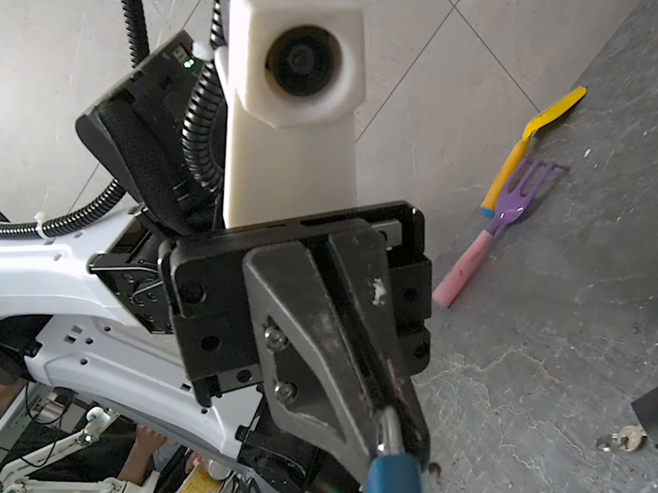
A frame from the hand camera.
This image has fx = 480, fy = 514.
The distance between the lens and pixel (3, 448) is ninety-one centimetres.
Pixel (619, 306) is at a depth of thirty-four centimetres.
From pixel (150, 282) to pixel (335, 20) it is nineteen centimetres.
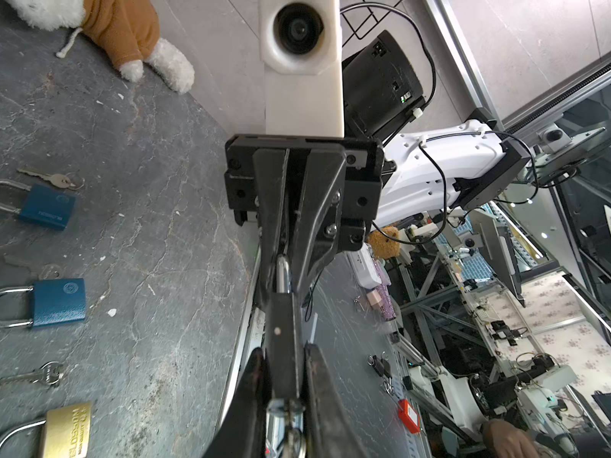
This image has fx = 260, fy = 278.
The distance between the lens and pixel (105, 324) is twenty-four centimetres.
Pixel (134, 39) is at a depth of thirty-eight centimetres.
From pixel (109, 197) to pixel (45, 434) it is twenty-two centimetres.
